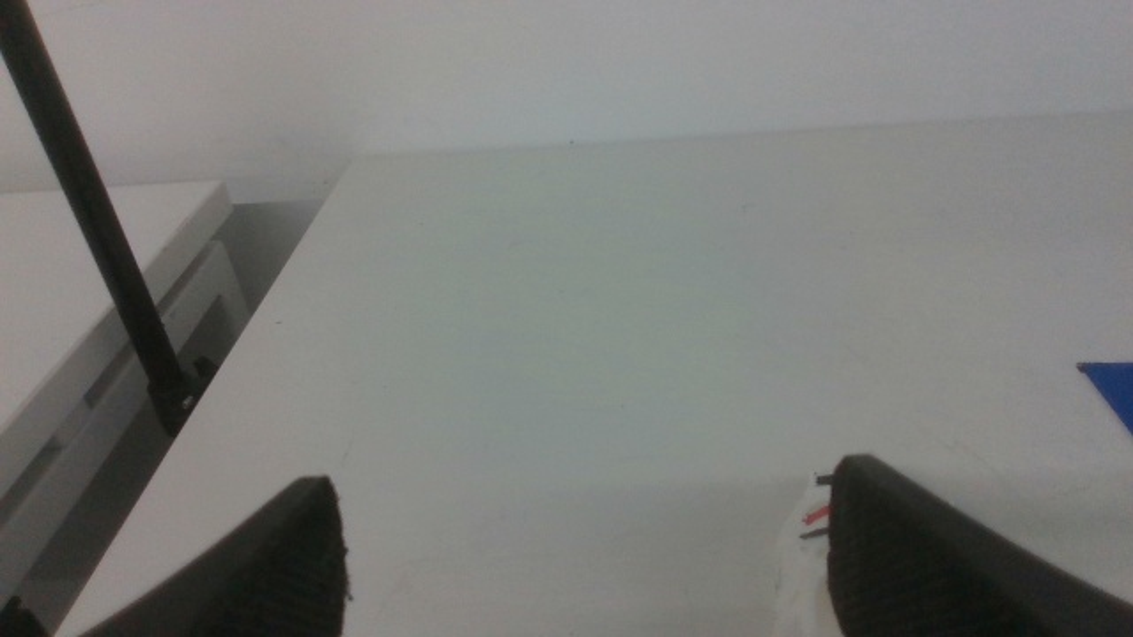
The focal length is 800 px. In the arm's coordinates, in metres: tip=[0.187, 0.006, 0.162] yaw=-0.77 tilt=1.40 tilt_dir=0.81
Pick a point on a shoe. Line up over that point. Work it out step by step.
Shoe: pixel (806, 549)
Spot straight below the gripper: below the picture
Error right in the picture ~ 0.070 m
Error up in the picture ~ 0.112 m
Picture right, in the arm's axes = (cos(yaw), sin(yaw)) = (cos(-0.77), sin(-0.77)) = (0.718, -0.696)
Picture up, in the arm's axes = (-sin(yaw), cos(yaw)) = (0.696, 0.718)
Move = error right * picture right + error up * picture up = 0.070 * (0.718, -0.696) + 0.112 * (0.696, 0.718) = (0.128, 0.032) m
Goal = tip + move = (0.187, 0.006) + (0.128, 0.032) = (0.315, 0.038) m
Length of the move = sqrt(0.128**2 + 0.032**2) = 0.132 m
Lined up to begin with (within 0.02 m)? 0.132 >= 0.02, so no
